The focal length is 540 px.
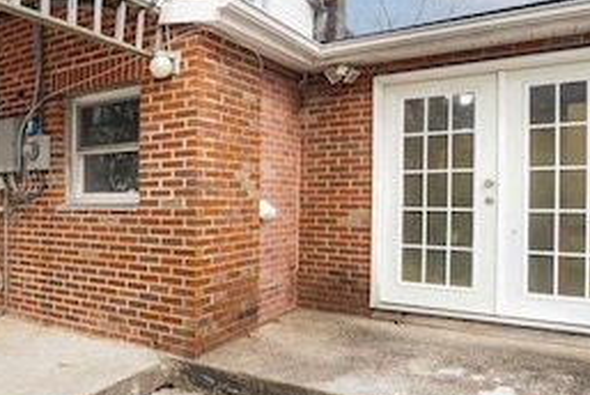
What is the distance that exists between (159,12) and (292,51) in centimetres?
137

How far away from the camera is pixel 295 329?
15.7 ft

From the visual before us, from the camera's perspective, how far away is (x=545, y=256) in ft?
16.1

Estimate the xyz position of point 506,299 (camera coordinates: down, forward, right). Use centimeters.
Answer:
(87, 498, 165)

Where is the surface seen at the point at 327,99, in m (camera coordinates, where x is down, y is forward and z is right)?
(-0.95, 5.61, 0.23)

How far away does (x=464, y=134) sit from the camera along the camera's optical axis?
518cm

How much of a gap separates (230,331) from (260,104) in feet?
6.42

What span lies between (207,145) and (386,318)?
2507 mm

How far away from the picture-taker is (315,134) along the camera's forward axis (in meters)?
5.64

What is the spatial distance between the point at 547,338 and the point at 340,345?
1670 mm

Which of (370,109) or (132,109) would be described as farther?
(370,109)

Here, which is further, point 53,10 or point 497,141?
point 497,141

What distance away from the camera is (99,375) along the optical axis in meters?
3.28

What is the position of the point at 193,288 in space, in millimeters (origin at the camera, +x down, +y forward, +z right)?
(653, 3781, -755)

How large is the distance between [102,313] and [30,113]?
1861 mm

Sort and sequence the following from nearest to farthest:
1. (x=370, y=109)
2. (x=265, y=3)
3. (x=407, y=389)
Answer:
(x=407, y=389) < (x=370, y=109) < (x=265, y=3)

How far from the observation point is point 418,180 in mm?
5324

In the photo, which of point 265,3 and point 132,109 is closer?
point 132,109

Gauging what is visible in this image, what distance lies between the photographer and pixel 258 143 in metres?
4.71

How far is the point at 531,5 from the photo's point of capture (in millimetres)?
4500

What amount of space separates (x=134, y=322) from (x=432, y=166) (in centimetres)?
300

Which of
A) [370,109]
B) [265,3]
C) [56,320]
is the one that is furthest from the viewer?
[265,3]

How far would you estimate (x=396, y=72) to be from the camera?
5364mm
